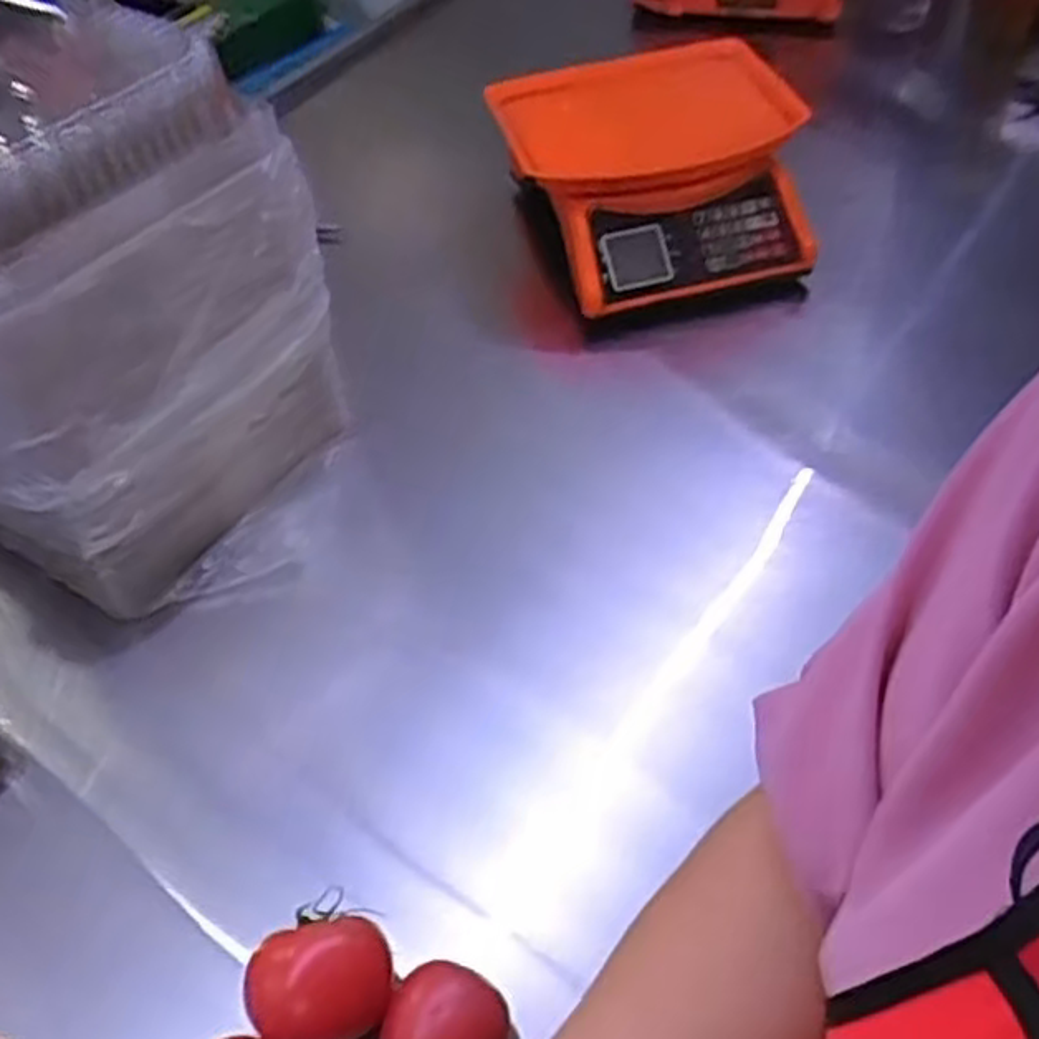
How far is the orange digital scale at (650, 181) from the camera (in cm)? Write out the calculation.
Edge pixels: (517, 184), (811, 112)
Real size ≈ 30.4 cm
Size in pixels = √((811 − 517)² + (184 − 112)²) = 303 px
Focal length ≈ 1050 px
Distance = focal length × real size / size in pixels = 1050 × 30.4 / 303 = 105.3 cm
